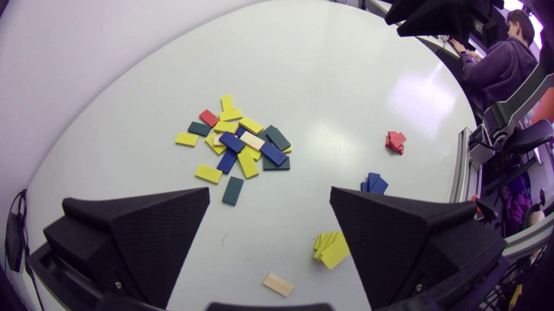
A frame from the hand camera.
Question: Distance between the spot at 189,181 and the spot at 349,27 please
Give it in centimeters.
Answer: 70.1 centimeters.

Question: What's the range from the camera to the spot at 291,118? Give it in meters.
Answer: 0.362 meters.

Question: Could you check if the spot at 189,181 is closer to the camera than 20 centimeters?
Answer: No.

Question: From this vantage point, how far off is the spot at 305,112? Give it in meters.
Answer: 0.370 meters.

